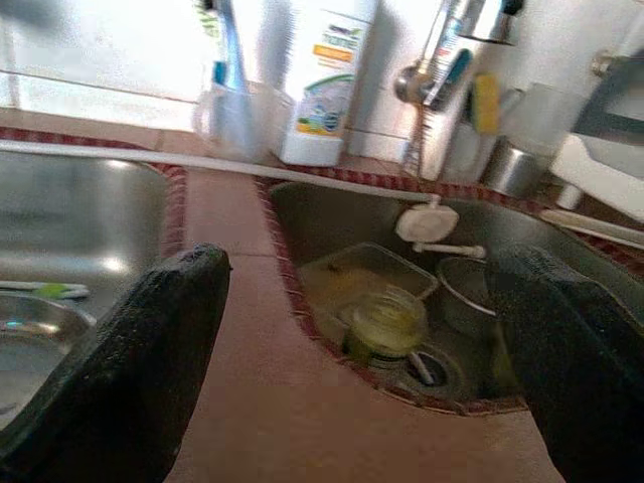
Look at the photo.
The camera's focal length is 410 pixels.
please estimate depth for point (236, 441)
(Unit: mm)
167mm.
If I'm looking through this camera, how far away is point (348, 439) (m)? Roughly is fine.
0.18m.
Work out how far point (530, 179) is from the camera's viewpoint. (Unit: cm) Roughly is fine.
58cm.
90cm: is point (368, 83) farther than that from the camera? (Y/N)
N.
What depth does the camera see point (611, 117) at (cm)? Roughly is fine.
58cm.
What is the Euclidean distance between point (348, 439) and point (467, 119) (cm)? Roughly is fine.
45cm.
